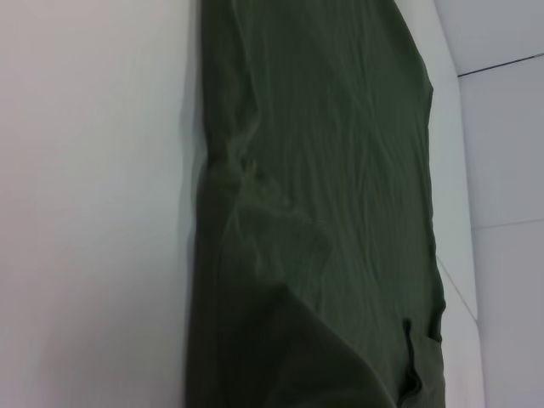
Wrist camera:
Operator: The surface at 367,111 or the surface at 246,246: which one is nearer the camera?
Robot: the surface at 246,246
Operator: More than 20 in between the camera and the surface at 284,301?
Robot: no
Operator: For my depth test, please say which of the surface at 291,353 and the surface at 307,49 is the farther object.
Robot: the surface at 307,49
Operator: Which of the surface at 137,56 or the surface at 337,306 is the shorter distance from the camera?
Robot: the surface at 137,56
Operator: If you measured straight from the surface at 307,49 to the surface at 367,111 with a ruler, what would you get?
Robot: about 5.4 in
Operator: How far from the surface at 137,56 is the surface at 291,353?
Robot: about 5.7 in
